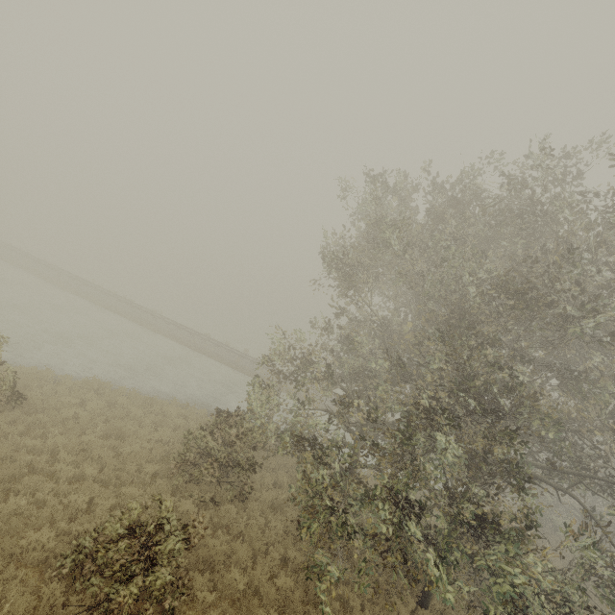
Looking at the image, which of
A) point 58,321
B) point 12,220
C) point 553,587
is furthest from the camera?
point 12,220

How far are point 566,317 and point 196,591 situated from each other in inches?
449

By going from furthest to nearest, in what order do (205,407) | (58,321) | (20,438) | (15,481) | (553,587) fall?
(58,321) > (205,407) > (20,438) > (15,481) > (553,587)

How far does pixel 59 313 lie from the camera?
24141mm

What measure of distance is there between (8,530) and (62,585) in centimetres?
215

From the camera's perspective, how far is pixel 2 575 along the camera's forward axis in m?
6.20

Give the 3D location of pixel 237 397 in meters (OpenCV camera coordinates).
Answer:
(-5.27, 6.79, 23.25)

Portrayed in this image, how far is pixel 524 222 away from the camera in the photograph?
8.43m

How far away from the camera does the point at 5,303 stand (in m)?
21.5

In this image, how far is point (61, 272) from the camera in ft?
108

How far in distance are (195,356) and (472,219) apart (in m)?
25.9

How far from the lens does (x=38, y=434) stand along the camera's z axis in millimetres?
10562

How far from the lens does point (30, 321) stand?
66.7 ft

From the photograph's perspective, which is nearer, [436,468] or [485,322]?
[436,468]

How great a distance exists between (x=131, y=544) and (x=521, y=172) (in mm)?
12899

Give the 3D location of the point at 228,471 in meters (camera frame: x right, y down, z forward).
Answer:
(-3.28, 6.78, 12.73)

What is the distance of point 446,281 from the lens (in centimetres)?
963

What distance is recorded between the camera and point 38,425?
10914 mm

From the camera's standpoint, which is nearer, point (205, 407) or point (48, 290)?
point (205, 407)

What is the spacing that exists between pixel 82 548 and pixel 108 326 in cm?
2376

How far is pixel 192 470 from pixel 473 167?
49.4 ft

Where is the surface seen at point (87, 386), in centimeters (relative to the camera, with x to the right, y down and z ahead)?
(-1044, 377, 1462)

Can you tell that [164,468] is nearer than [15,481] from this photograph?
No
